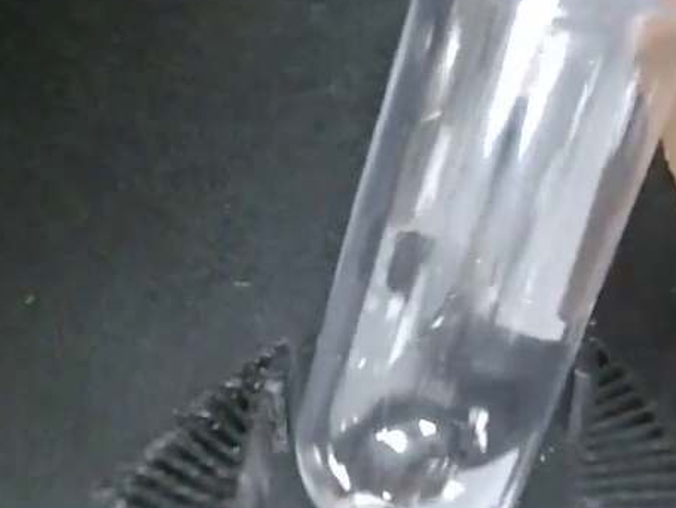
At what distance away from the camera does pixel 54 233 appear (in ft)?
0.412

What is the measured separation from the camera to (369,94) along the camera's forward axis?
0.392 ft

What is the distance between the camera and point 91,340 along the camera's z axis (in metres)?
0.131

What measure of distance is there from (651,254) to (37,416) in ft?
0.409

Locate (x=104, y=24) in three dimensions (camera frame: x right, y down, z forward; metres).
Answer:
(-0.039, -0.038, 0.117)

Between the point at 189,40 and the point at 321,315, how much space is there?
5.4 cm

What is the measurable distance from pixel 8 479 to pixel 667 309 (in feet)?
0.451

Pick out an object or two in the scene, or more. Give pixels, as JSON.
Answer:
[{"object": "clear bottle", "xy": [494, 198]}]

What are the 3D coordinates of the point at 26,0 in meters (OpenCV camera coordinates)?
(-0.051, -0.041, 0.116)

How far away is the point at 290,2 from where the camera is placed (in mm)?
116

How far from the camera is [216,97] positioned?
0.394 ft

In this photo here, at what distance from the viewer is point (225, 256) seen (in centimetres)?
12.7

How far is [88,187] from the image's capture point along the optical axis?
0.123m

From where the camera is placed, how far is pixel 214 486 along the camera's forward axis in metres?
0.097
